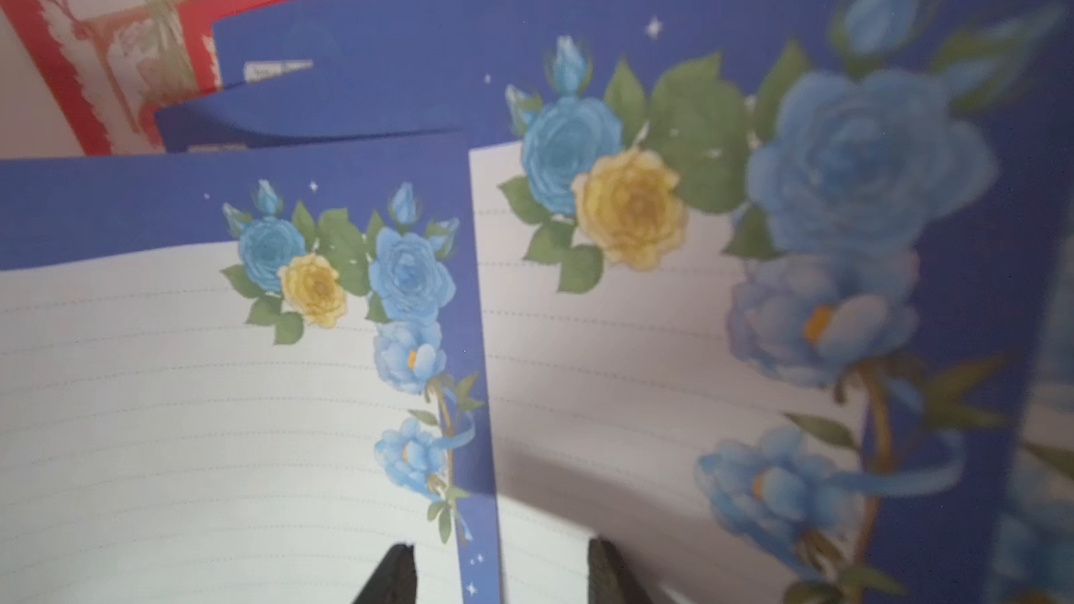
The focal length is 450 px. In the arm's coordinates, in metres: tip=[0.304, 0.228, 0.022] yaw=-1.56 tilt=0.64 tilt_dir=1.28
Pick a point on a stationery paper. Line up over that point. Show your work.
Stationery paper: at (183, 409)
Spot straight below the gripper: (541, 531)
Error right in the picture ≈ -0.096 m
Error up in the picture ≈ 0.014 m
Picture right, in the arm's axes = (cos(yaw), sin(yaw)) = (cos(-1.56), sin(-1.56)) = (0.011, -1.000)
Picture up, in the arm's axes = (-sin(yaw), cos(yaw)) = (1.000, 0.011)
Move = error right * picture right + error up * picture up = -0.096 * (0.011, -1.000) + 0.014 * (1.000, 0.011) = (0.013, 0.096) m
New position = tip + move = (0.304, 0.228) + (0.013, 0.096) = (0.317, 0.324) m
Length of the move = sqrt(0.013^2 + 0.096^2) = 0.097 m
Lined up before moving (within 0.02 m)? 0.097 >= 0.02, so no
